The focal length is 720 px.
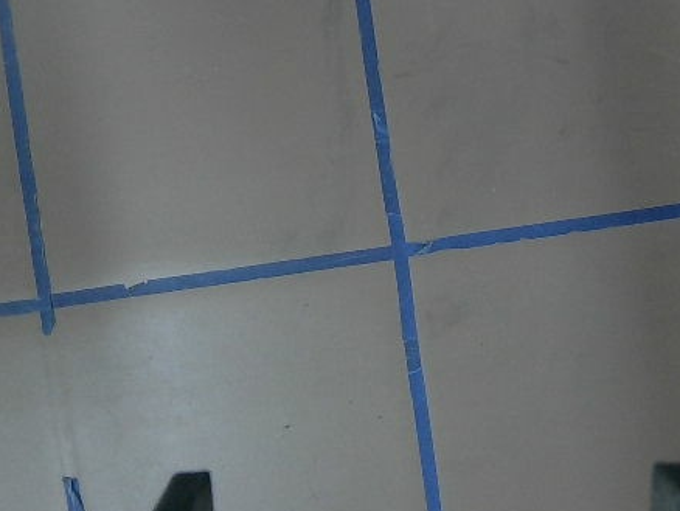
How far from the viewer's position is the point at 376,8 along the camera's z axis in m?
0.49

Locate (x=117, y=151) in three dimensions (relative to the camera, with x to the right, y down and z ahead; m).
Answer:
(-0.152, -0.071, 0.500)

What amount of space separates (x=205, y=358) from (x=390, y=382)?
129 millimetres

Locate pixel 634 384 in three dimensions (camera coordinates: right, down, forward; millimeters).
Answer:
(206, 91, 502)

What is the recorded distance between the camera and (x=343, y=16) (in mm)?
488

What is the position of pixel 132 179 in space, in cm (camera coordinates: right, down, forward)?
(-14.2, -5.2, 50.1)

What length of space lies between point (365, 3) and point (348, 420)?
28.8cm

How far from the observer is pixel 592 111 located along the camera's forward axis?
489 millimetres

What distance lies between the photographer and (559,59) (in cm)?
48.6

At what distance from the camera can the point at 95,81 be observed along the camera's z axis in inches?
19.54

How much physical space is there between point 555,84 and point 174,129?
26.4 centimetres

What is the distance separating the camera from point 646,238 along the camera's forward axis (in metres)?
0.49

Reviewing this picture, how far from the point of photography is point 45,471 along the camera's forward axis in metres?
0.52

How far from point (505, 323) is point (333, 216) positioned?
141 mm

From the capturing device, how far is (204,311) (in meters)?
0.51

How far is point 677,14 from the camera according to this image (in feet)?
1.58

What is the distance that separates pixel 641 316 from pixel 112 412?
374mm

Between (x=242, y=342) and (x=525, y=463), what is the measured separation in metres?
0.21
